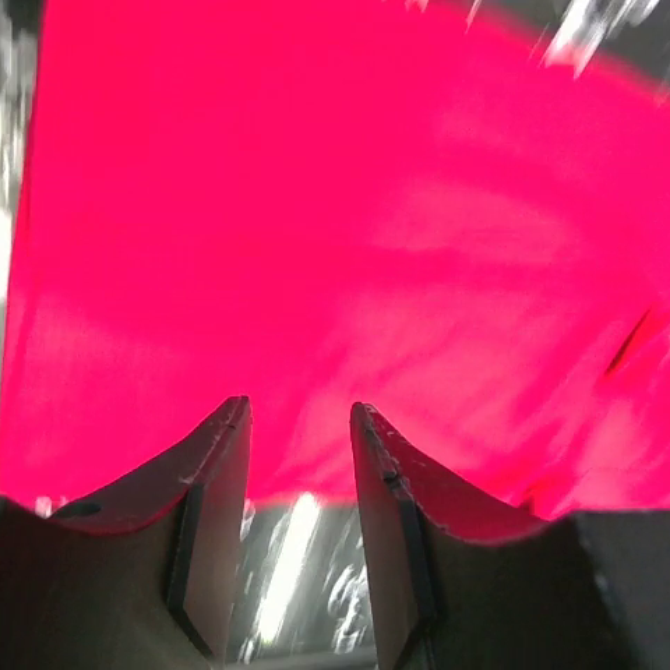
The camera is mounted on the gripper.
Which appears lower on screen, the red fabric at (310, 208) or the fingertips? the fingertips
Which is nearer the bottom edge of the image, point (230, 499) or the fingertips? point (230, 499)
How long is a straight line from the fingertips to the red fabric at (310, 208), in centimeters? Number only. 15.0
